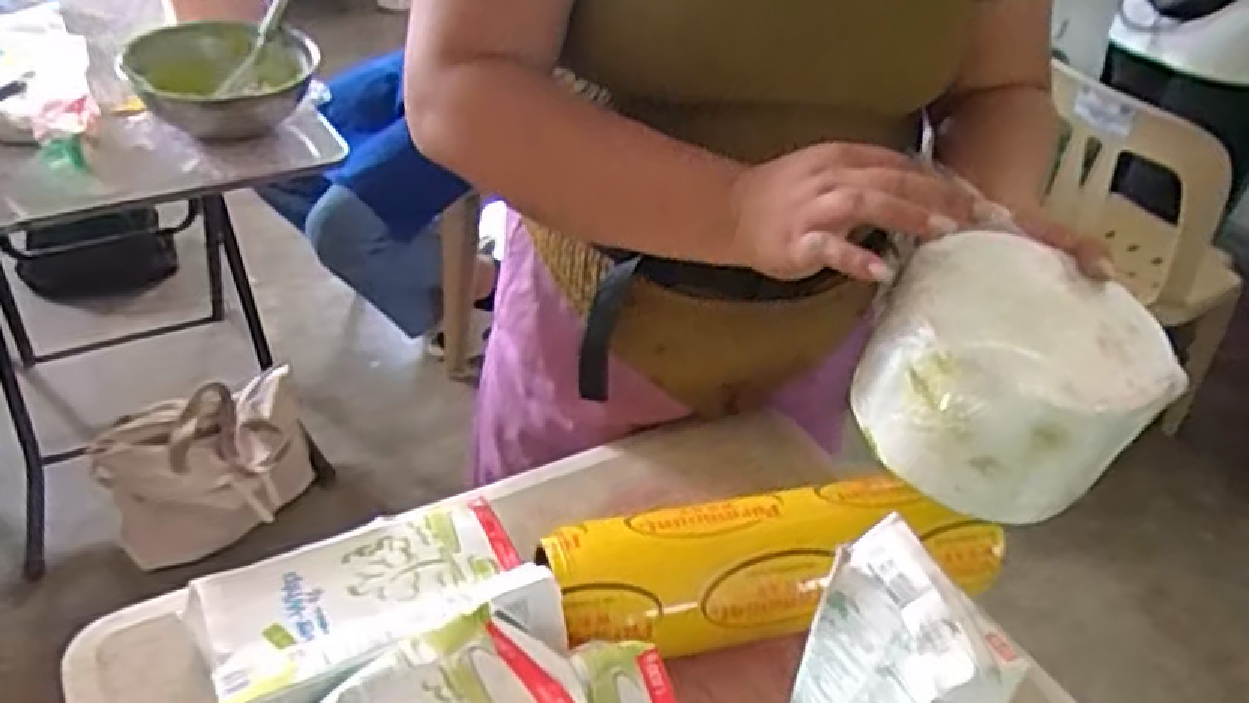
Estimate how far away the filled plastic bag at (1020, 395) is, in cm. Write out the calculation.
Edges: (908, 259), (1173, 401)
True size ≈ 17.3 cm
Size in pixels = √((1173 - 908)² + (401 - 259)²) = 301 px
Focal length ≈ 970 px
Depth = focal length · true size / size in pixels = 970 · 17.3 / 301 = 55.8 cm
